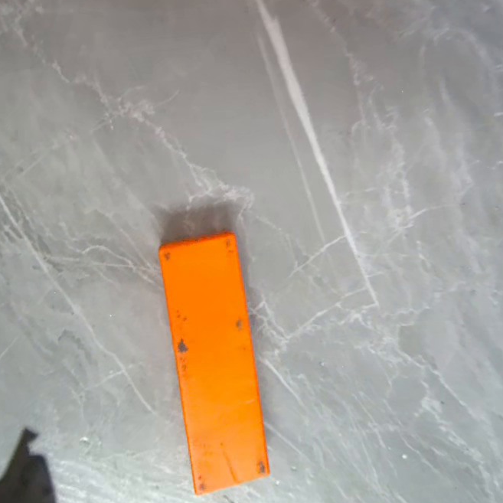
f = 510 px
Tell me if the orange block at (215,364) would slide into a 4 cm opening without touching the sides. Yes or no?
yes
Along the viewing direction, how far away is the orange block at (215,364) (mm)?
195 mm
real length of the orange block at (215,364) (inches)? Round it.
4 in
